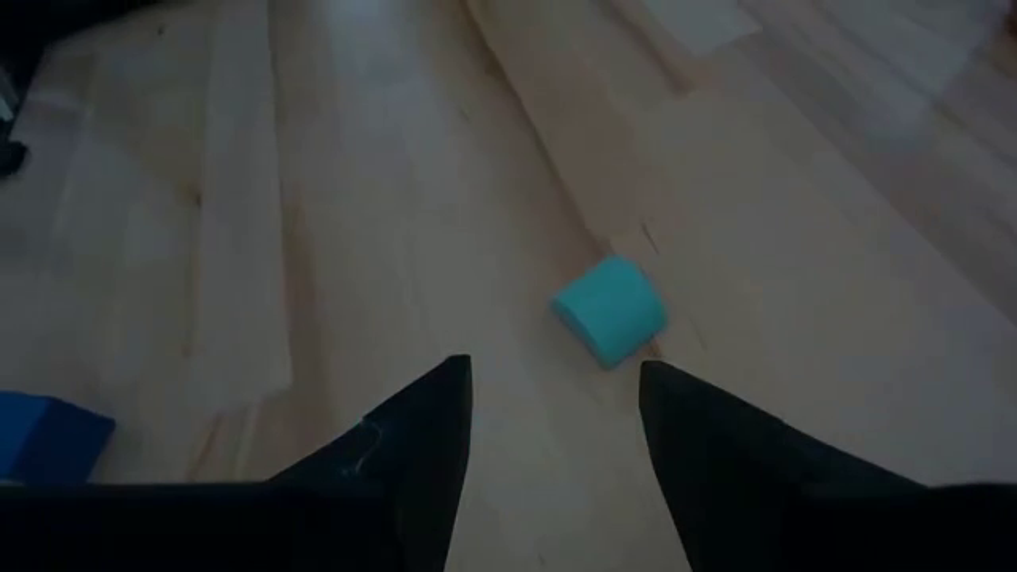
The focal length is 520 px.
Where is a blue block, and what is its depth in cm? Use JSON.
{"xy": [54, 436], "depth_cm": 19.6}
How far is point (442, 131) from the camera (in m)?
0.280
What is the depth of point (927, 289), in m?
0.183
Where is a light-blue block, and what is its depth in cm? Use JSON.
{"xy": [609, 307], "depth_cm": 18.6}
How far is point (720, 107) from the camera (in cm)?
25.1
